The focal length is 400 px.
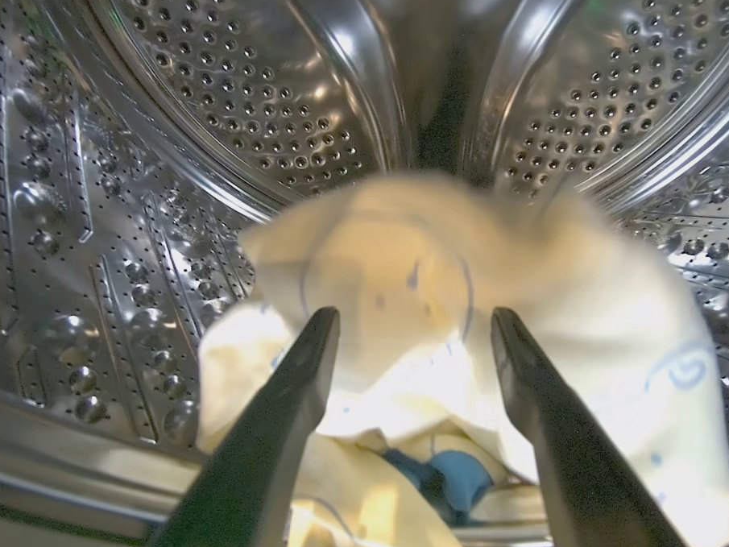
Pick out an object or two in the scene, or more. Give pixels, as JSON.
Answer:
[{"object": "clothes", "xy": [419, 288]}]

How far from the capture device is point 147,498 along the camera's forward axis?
133 mm

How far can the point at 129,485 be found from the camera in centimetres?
13.3

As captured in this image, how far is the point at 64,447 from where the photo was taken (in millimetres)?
133

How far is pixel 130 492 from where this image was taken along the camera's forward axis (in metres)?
0.132
